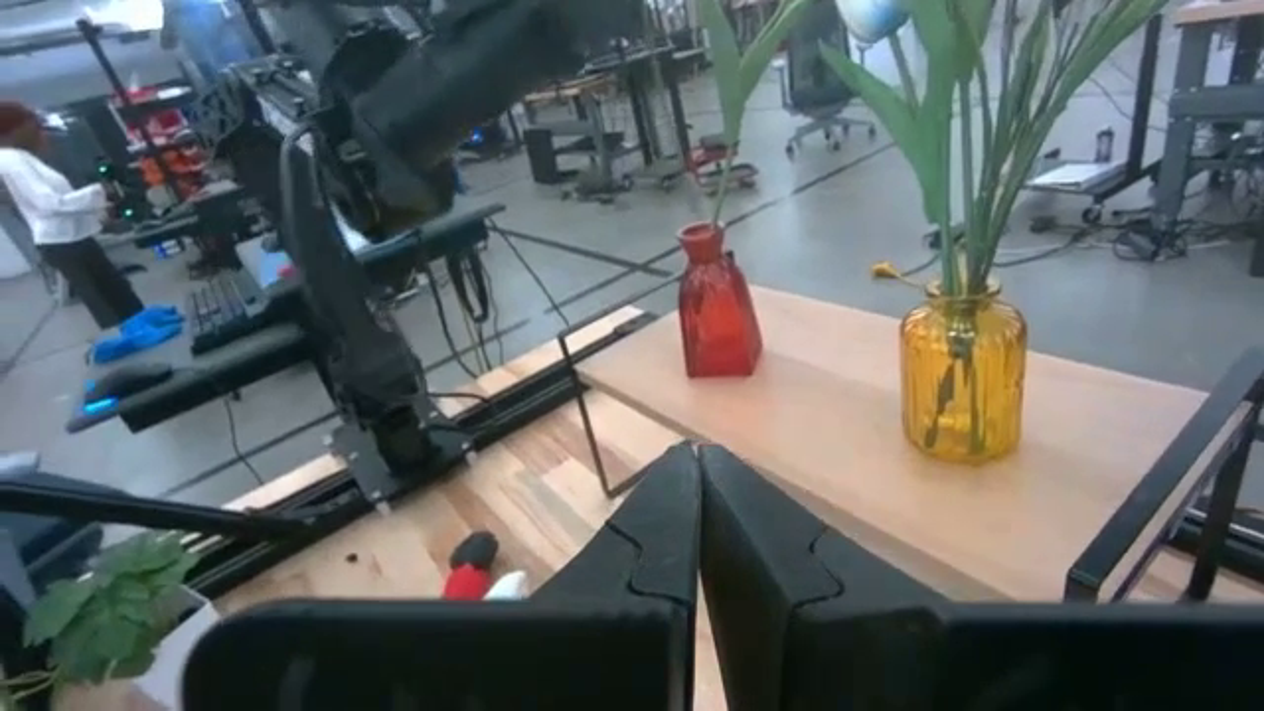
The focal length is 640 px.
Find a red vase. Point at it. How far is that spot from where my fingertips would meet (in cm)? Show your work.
Where the fingertips would meet: at (696, 468), depth ≈ 10.9 cm
Red vase: at (721, 338), depth ≈ 48.1 cm
Ahead = object depth − fingertip depth = 48.1 − 10.9 = 37.2 cm
Right of the fingertips ≈ 5.5 cm
Down from the fingertips ≈ -3.4 cm
Total distance = √(ahead² + right² + down²) = √(37.2² + 5.5² + (-3.4)²) = 37.8 cm
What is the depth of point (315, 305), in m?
0.612
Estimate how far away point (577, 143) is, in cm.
537.2
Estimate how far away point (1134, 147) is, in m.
2.846
